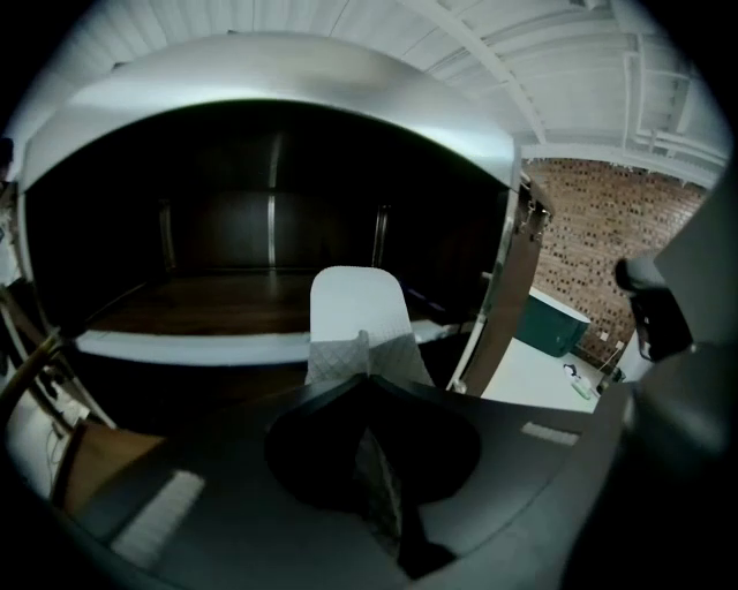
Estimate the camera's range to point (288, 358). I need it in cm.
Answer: about 19.7 cm
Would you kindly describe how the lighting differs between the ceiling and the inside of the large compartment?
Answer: The ceiling is brightly lit, while the inside of the compartment is very dark.
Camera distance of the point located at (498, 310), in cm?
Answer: about 35.6 cm
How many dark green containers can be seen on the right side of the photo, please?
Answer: There is one dark green container.
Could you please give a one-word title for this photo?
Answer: Gripper
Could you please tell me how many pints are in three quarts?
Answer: Six pints
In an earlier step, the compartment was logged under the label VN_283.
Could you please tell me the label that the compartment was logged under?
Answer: VN_283
